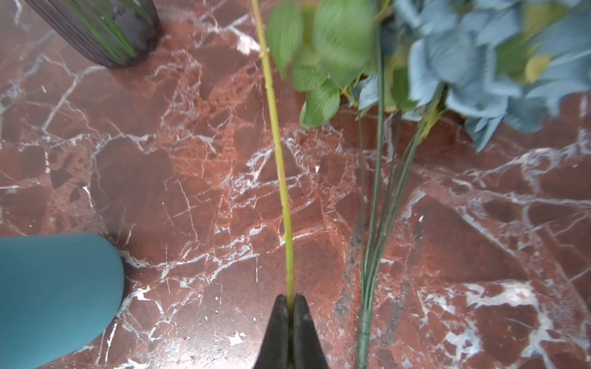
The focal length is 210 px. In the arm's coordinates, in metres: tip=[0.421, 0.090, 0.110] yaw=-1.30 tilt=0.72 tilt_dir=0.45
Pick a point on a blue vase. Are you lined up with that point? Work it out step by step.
Blue vase: at (60, 272)
Where the gripper would land if it went straight down: (301, 271)
Offset right in the picture ≈ -0.183 m
Offset up in the picture ≈ 0.004 m
Picture right, in the arm's axes = (cos(yaw), sin(yaw)) = (cos(-1.30), sin(-1.30)) = (0.267, -0.964)
Picture up, in the arm's axes = (-sin(yaw), cos(yaw)) = (0.964, 0.267)
Move = offset right * picture right + offset up * picture up = -0.183 * (0.267, -0.964) + 0.004 * (0.964, 0.267) = (-0.045, 0.177) m
Target = tip + move = (0.421, 0.090) + (-0.045, 0.177) = (0.376, 0.267) m
Length of the move = sqrt((-0.045)^2 + 0.177^2) = 0.183 m
Lined up (within 0.02 m)? 0.183 >= 0.02, so no
